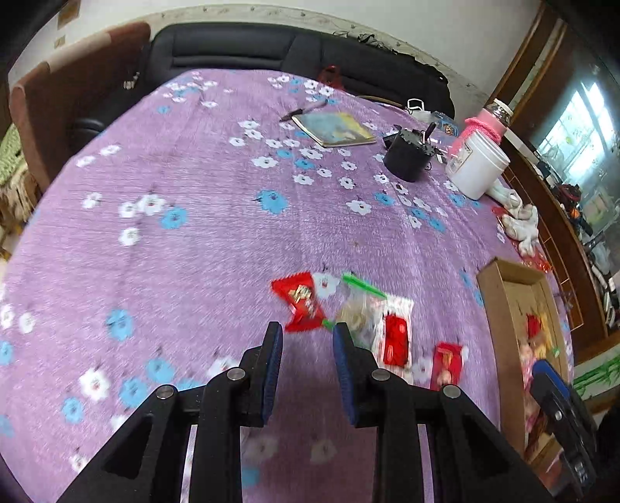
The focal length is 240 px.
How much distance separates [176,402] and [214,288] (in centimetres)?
10.0

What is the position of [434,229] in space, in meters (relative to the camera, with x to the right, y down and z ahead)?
(0.150, -0.044, 0.247)

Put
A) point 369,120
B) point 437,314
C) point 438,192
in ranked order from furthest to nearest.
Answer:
1. point 369,120
2. point 438,192
3. point 437,314

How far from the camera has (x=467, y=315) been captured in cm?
20.2

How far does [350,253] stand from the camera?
20.2cm

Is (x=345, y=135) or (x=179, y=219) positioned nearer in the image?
(x=179, y=219)

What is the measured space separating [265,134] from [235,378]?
11.06 inches

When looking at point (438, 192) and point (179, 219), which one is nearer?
point (179, 219)

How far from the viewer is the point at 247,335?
0.148 m

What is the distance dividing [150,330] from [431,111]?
5.292ft

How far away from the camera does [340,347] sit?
100 mm

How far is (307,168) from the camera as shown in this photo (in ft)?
0.811

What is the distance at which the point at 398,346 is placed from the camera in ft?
0.502

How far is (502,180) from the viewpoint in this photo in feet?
1.560

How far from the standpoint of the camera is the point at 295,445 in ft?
0.390

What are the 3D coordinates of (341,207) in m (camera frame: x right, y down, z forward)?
(0.035, -0.059, 0.226)

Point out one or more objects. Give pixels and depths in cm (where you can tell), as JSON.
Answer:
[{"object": "small red packet", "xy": [448, 364], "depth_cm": 15.6}, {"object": "white-and-red packet", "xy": [395, 335], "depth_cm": 15.9}, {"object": "clear green-edged packet", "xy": [360, 310]}, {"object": "purple flowered tablecloth", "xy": [194, 194], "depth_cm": 18.9}, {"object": "dark sofa", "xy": [240, 50]}]

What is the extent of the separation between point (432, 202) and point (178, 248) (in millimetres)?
301
